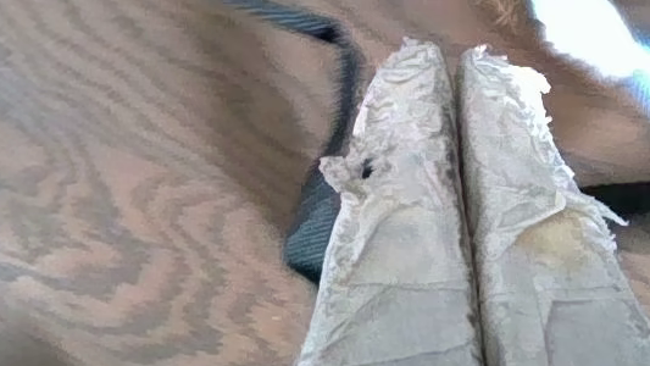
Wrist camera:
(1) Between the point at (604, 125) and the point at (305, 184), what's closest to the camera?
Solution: The point at (604, 125).
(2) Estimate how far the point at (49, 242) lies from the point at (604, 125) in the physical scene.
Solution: 352 millimeters.
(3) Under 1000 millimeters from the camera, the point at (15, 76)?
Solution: Yes.
